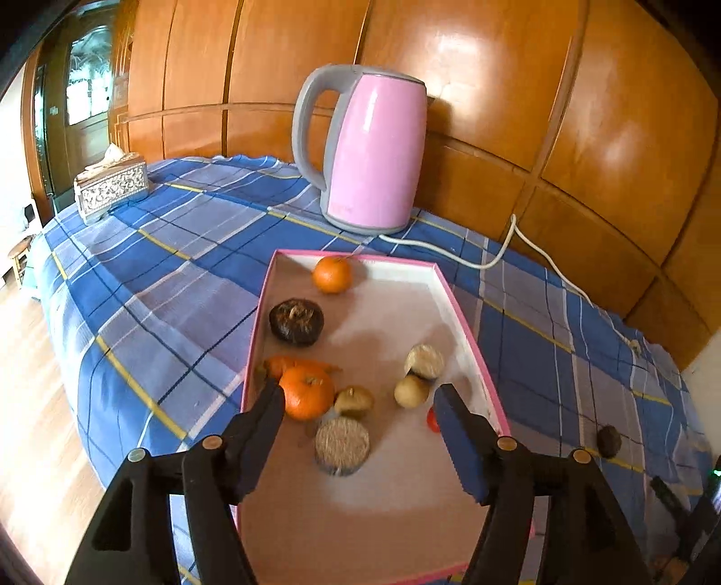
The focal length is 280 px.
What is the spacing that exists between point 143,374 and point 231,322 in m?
0.10

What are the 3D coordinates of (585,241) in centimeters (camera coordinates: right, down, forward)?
(44.4, -14.2, 39.2)

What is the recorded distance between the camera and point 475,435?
0.08 m

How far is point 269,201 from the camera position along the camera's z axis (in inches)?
16.85

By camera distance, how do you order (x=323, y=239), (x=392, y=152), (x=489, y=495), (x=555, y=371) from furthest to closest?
(x=323, y=239) → (x=392, y=152) → (x=555, y=371) → (x=489, y=495)

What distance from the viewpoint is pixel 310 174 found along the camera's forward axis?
0.34 metres

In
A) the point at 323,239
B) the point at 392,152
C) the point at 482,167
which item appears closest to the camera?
the point at 392,152

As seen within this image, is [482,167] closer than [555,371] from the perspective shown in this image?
No

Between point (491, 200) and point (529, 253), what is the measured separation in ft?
0.41

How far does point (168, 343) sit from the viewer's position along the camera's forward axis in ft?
0.67

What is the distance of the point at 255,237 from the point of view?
0.35 metres

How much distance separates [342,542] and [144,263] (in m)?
0.37

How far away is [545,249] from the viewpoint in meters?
0.45

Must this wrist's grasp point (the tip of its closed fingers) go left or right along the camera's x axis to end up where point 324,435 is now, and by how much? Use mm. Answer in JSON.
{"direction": "left", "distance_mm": 20}

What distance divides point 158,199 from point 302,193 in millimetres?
301

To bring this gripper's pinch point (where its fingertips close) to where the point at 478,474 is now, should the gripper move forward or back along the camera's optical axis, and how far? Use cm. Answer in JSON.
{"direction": "back", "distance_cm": 6.7}

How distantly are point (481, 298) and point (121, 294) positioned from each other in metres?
0.44

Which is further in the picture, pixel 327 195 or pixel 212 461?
pixel 327 195

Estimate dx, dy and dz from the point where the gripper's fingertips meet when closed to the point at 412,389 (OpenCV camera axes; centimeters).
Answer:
(4.0, 2.0, 6.3)

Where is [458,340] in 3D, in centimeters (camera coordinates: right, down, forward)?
(9.6, 2.6, 25.2)

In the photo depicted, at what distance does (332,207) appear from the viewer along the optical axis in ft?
1.23

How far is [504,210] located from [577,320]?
24.1 cm

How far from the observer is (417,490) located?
160mm

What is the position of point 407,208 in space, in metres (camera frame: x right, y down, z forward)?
(0.073, -0.158, 0.388)

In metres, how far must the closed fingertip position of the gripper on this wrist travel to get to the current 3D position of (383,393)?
0.09

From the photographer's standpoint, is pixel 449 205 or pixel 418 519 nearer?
pixel 418 519

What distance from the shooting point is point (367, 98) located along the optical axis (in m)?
0.26
